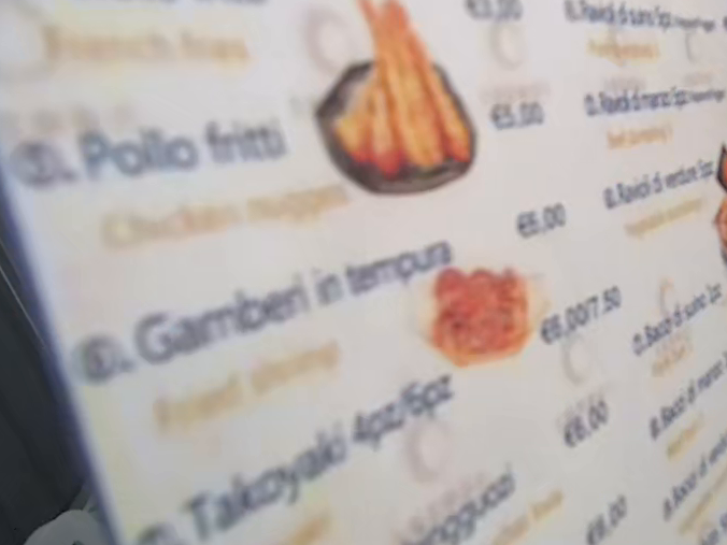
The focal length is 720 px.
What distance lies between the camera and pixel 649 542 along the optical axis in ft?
0.31

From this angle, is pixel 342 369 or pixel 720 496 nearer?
pixel 342 369

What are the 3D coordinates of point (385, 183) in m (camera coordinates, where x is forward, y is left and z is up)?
(0.072, -0.003, 0.008)

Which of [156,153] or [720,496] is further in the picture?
[720,496]

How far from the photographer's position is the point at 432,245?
75mm

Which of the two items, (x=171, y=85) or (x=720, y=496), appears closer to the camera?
(x=171, y=85)

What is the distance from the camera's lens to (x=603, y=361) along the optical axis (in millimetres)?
92

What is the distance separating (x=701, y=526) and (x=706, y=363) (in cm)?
2.4

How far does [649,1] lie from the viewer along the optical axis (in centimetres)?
11.1

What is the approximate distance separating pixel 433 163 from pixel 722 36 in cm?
8.8

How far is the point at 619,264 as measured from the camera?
98mm

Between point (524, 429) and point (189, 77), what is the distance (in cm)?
4.8

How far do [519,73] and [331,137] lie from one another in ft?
0.10

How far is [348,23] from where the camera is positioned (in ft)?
0.23

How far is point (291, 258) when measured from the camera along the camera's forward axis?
6.4 cm

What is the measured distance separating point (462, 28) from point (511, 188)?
0.059 ft

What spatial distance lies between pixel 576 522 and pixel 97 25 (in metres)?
0.07

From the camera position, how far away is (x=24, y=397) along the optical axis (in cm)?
71.8

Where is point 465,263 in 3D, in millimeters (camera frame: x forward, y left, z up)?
(77, -11, 1)

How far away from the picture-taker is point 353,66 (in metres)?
0.07

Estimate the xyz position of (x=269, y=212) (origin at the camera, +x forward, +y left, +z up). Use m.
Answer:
(0.063, 0.007, 0.005)
